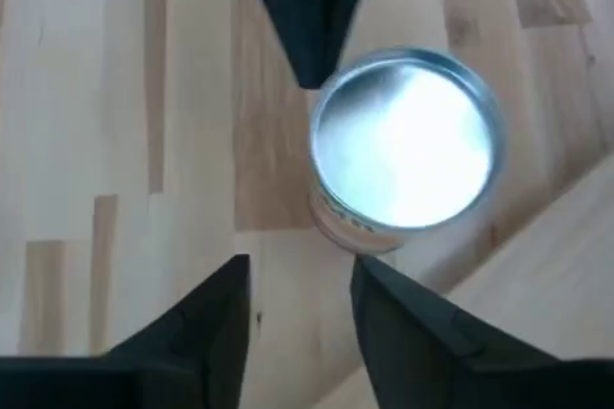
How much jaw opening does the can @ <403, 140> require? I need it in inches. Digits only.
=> 2.6
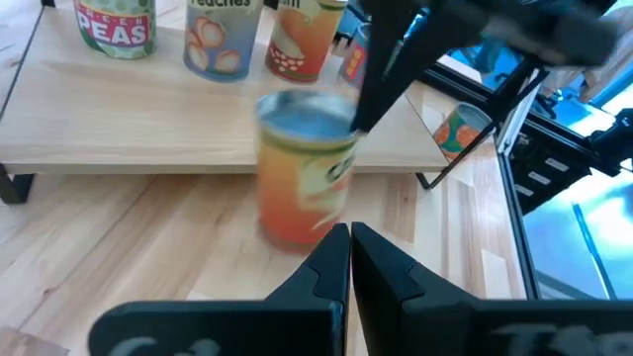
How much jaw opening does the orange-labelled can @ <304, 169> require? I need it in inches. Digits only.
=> 2.4
